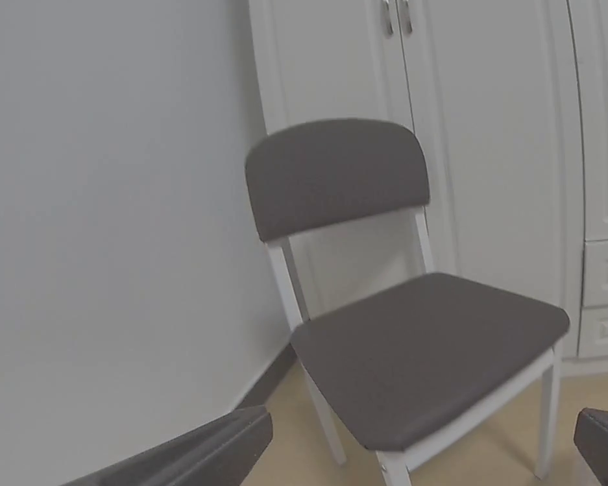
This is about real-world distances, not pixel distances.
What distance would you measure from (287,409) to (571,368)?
909 millimetres

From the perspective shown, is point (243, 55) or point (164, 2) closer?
point (164, 2)

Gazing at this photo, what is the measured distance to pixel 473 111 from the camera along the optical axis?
66.9 centimetres

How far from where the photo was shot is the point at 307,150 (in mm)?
641

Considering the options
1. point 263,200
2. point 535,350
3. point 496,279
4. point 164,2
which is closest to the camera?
point 535,350

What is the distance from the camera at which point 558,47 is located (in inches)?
21.00

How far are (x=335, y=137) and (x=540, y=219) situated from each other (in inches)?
20.41

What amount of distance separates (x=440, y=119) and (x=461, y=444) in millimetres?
815

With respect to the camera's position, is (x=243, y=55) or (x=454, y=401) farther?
(x=243, y=55)

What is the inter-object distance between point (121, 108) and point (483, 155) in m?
0.862

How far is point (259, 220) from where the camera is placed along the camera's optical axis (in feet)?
2.064

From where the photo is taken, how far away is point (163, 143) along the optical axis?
2.920ft

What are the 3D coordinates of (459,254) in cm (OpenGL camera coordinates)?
(38.7, -2.7, -78.4)

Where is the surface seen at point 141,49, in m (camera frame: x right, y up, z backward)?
(-0.447, 0.483, -0.809)

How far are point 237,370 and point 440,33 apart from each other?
1084 mm

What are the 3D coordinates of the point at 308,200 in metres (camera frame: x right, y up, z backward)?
(0.007, 0.080, -0.642)

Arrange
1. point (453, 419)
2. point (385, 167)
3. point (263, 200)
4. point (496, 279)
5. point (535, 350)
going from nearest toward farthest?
point (453, 419)
point (535, 350)
point (263, 200)
point (385, 167)
point (496, 279)

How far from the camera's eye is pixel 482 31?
60.6 centimetres

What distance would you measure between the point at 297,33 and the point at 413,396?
863mm

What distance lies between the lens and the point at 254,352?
1.126 m

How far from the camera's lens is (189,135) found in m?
0.970

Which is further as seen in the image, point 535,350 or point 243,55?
point 243,55

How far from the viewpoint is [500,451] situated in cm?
62.6
